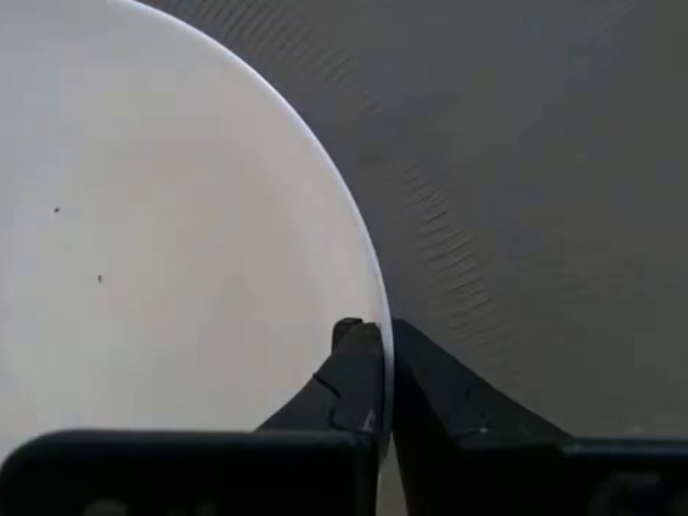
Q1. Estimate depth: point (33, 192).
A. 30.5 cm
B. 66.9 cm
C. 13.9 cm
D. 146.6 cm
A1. C

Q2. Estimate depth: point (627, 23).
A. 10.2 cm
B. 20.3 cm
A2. B

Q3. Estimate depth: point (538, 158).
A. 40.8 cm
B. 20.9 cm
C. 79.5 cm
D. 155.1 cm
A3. B

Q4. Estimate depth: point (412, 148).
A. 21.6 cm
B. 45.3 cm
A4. A

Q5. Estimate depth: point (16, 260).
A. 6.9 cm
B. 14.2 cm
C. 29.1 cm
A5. B

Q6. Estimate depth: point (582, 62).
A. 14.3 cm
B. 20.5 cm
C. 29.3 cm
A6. B

